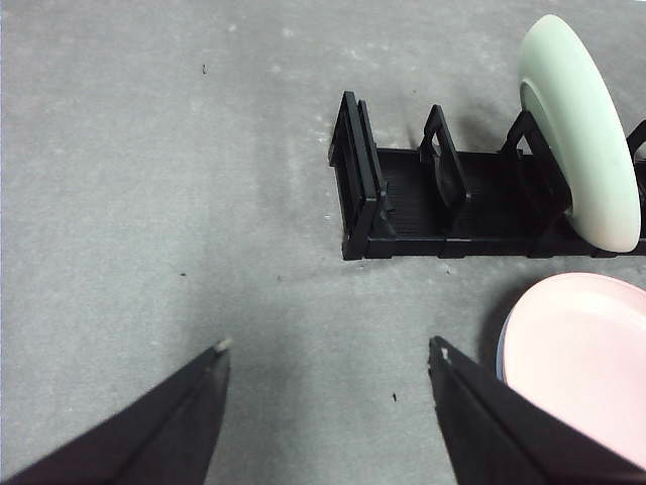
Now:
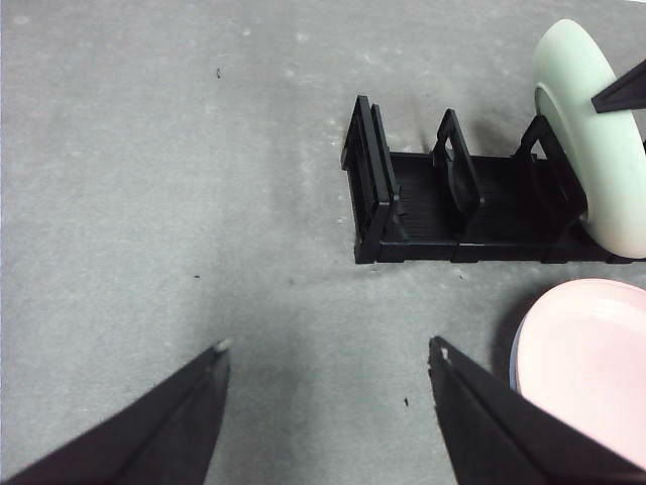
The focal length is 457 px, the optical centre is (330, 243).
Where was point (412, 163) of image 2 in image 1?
[399, 159]
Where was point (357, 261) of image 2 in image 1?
[345, 257]
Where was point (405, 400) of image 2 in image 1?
[393, 395]
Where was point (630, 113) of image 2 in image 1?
[613, 108]
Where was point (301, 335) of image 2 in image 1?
[289, 332]
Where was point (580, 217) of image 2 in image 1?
[566, 212]
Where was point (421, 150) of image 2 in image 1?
[408, 145]
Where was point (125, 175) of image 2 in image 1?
[109, 172]
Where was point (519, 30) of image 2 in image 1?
[505, 26]
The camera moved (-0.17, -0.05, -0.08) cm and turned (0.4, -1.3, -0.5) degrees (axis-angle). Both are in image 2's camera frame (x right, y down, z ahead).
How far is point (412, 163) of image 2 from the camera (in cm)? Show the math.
Match in image 1: (399, 159)
Lens distortion: small
Corrected for the turn = (399, 159) rotated by (-0.4, 1.3, 0.5) degrees = (410, 163)
Shift in x = 410 - 412 = -2 px, too small to triangulate
Depth ≈ 44.0 cm
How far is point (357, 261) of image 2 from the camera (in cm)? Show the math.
Match in image 1: (345, 257)
Lens distortion: small
Corrected for the turn = (345, 257) rotated by (-0.4, 1.3, 0.5) degrees = (355, 260)
Shift in x = 355 - 357 = -2 px, too small to triangulate
Depth ≈ 37.9 cm
